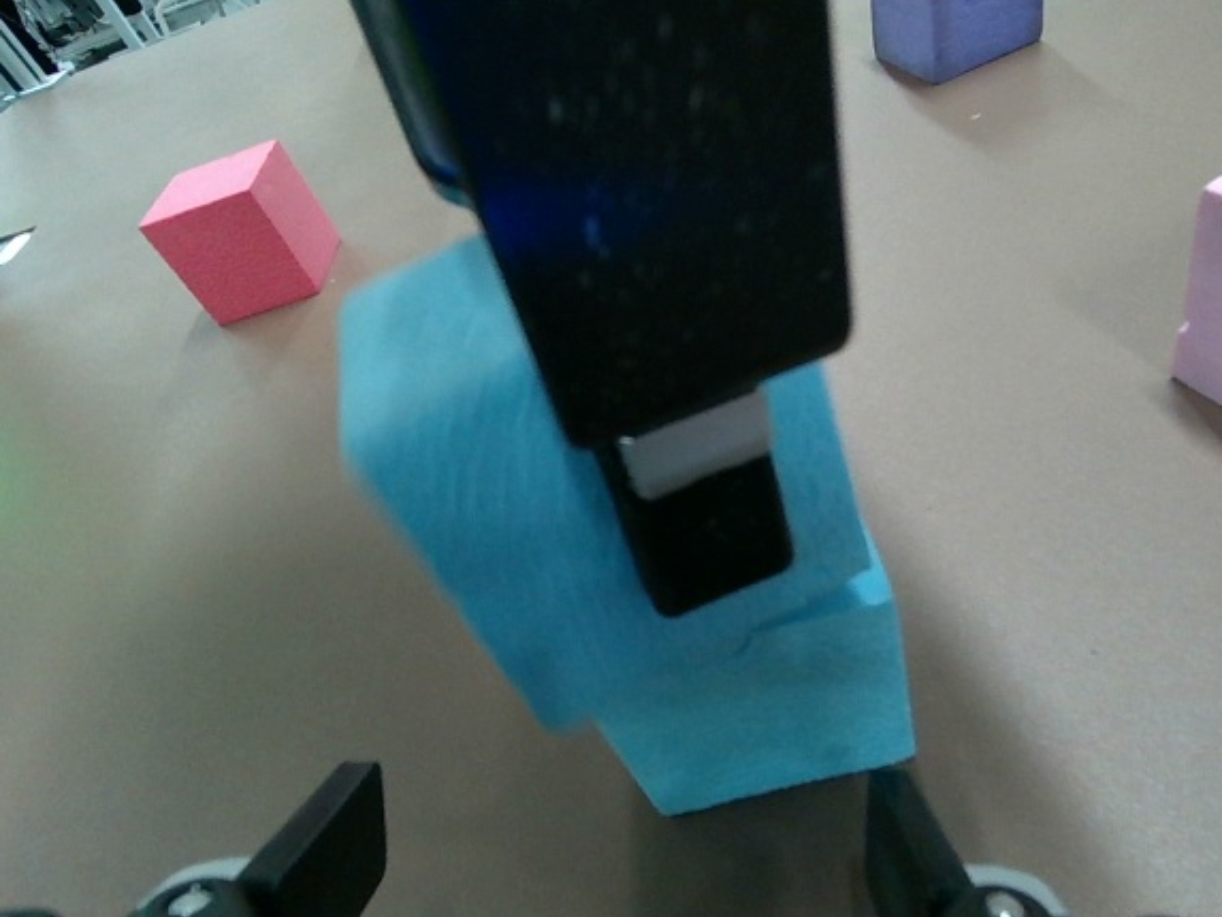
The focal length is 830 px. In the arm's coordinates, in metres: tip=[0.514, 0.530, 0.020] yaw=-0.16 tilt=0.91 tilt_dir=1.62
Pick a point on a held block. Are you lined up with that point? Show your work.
Held block: at (459, 493)
Going straight down, the gripper lands at: (633, 785)
Error right in the picture ≈ 0.006 m (as if seen from straight overhead; perspective puts the point's pixel left of the landing spot)
Error up in the picture ≈ 0.001 m
Picture right, in the arm's axes = (cos(yaw), sin(yaw)) = (cos(-0.16), sin(-0.16)) = (0.987, -0.159)
Picture up, in the arm's axes = (-sin(yaw), cos(yaw)) = (0.159, 0.987)
Move = error right × picture right + error up × picture up = 0.006 × (0.987, -0.159) + 0.001 × (0.159, 0.987) = (0.006, 0.000) m
Target = tip + move = (0.514, 0.530) + (0.006, 0.000) = (0.520, 0.530) m
Distance to move = √(0.006² + 0.000²) = 0.006 m
Lined up (within 0.02 m)? 0.006 < 0.02, so yes
